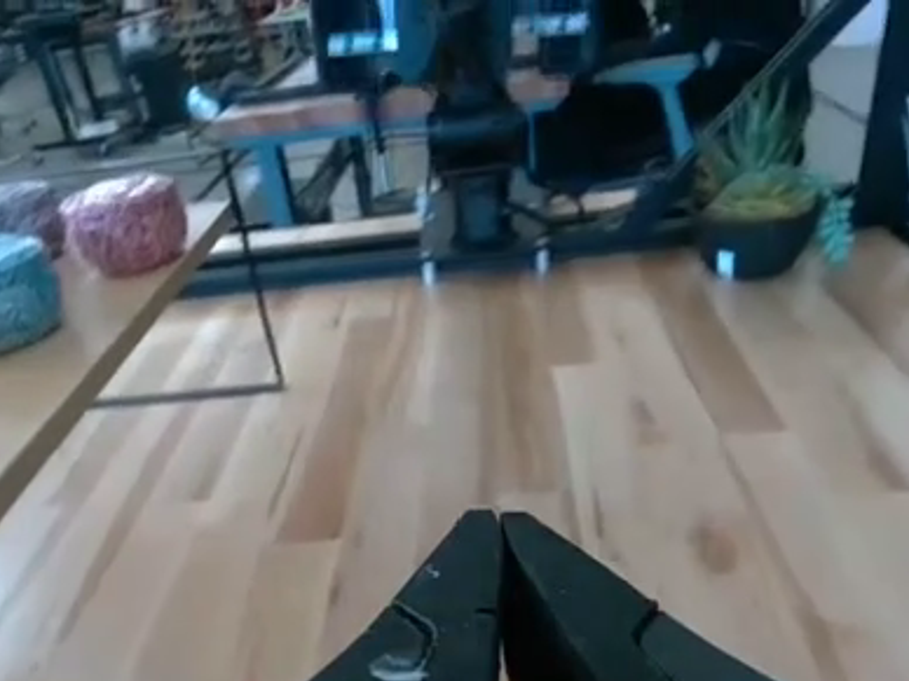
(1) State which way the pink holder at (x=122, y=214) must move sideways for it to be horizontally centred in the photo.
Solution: Right
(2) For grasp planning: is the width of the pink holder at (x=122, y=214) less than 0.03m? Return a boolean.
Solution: False
